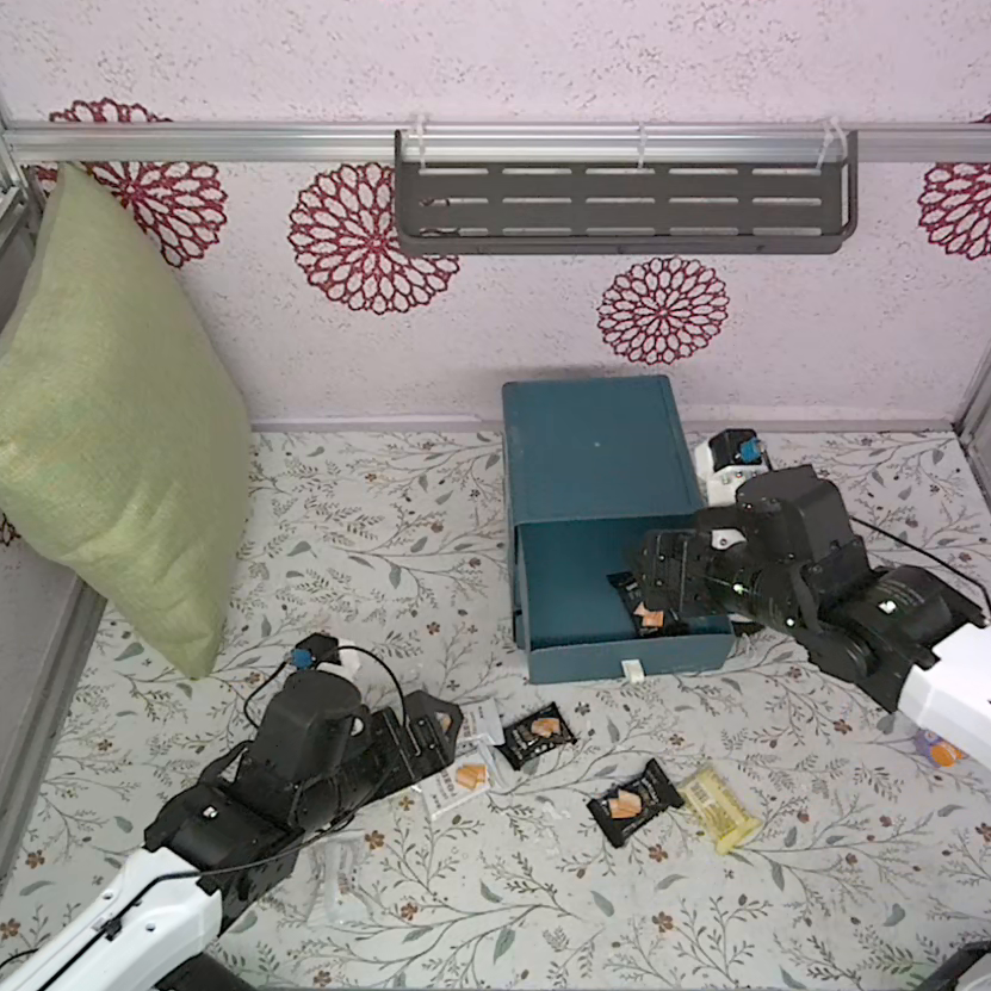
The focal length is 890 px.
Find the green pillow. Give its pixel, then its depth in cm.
(134, 488), 85.9 cm
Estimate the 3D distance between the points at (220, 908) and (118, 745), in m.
0.46
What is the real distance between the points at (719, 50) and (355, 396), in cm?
63.0
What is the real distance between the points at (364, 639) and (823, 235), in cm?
68.1
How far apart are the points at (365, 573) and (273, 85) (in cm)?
54.9
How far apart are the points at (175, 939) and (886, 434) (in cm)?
108.0
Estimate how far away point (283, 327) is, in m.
1.16
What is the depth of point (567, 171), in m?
0.96
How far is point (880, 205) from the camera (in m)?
1.04
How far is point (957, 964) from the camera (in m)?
0.69
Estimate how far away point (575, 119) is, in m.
0.95
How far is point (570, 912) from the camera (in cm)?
83.6
